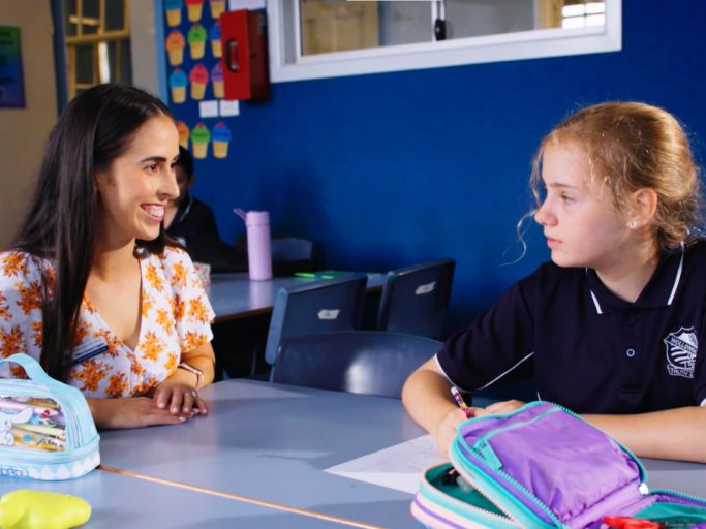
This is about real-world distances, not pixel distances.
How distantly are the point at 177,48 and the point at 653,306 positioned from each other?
144 inches

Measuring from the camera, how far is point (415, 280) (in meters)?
3.43

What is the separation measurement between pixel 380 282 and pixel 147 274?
1728 mm

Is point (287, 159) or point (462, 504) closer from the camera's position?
point (462, 504)

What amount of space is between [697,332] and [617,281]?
17cm

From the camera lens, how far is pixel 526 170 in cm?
376

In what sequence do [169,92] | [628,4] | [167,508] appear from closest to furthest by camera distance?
[167,508] → [628,4] → [169,92]

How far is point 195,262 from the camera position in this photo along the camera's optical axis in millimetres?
3899

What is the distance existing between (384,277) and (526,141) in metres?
0.78

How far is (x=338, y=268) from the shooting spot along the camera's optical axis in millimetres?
4435

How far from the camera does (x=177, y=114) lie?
490 centimetres

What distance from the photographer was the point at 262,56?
445 cm

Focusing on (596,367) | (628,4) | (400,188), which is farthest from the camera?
(400,188)

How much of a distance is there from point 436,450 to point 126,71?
5.62 metres

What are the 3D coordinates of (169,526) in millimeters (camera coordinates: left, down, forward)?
(244, 348, 1267)

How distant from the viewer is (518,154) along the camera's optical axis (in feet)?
12.4

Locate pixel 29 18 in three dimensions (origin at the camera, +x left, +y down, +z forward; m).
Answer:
(1.97, -1.50, 5.82)

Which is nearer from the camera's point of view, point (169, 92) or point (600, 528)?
point (600, 528)

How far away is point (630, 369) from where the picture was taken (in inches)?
67.9

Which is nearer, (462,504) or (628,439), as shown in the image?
(462,504)

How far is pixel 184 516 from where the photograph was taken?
4.26 feet

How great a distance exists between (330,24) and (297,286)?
74.7 inches

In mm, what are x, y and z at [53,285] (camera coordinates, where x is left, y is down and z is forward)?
(581, 41, 1853)
